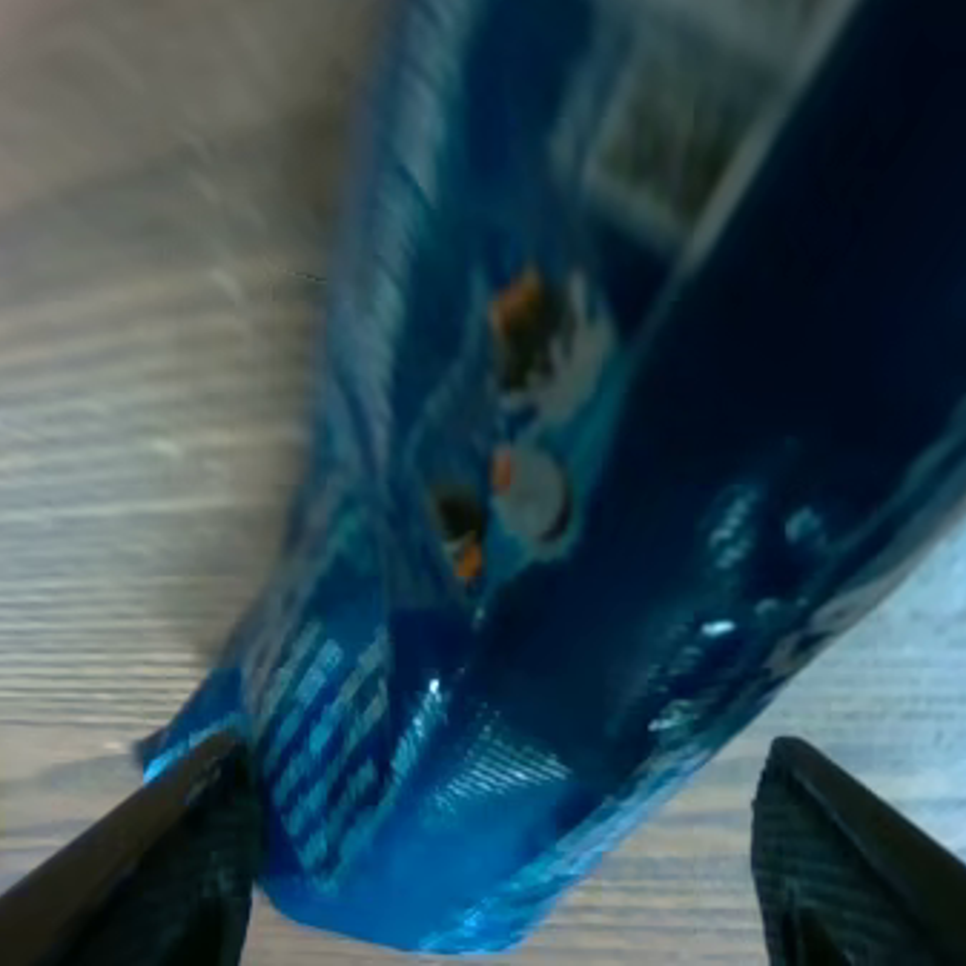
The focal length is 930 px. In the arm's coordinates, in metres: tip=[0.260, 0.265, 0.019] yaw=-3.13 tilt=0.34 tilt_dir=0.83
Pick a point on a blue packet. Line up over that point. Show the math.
Blue packet: at (801, 182)
Where the gripper would land: (554, 589)
Error right in the image ~ 0.019 m
Error up in the image ~ 0.059 m
Image right, in the arm's axes = (cos(yaw), sin(yaw)) = (cos(-3.13), sin(-3.13)) = (-1.000, -0.012)
Image up, in the arm's axes = (-sin(yaw), cos(yaw)) = (0.012, -1.000)
Move = error right * image right + error up * image up = 0.019 * (-1.000, -0.012) + 0.059 * (0.012, -1.000) = (-0.018, -0.059) m
Goal = tip + move = (0.260, 0.265) + (-0.018, -0.059) = (0.242, 0.206) m
Length of the move = sqrt((-0.018)**2 + (-0.059)**2) = 0.062 m
Lined up before the move (within 0.02 m)? 0.062 >= 0.02, so no
